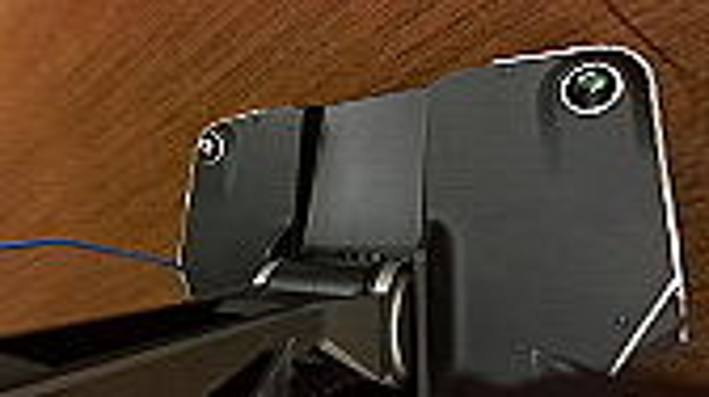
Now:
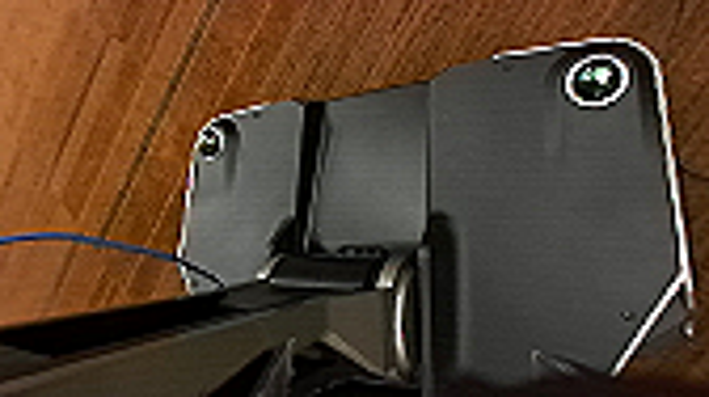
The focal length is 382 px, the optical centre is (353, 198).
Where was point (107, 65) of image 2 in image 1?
out of view
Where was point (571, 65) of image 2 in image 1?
moved
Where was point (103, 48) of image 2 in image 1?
out of view
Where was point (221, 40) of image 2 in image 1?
out of view
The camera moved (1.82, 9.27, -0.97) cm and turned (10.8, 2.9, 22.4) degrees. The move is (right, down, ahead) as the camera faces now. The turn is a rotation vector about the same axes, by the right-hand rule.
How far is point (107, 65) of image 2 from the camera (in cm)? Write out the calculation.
In image 1: out of view, so can't triangulate
Depth by eye ≈ 120.3 cm
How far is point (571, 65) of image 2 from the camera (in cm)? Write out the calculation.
In image 1: it moved, so can't triangulate
Depth by eye ≈ 39.7 cm
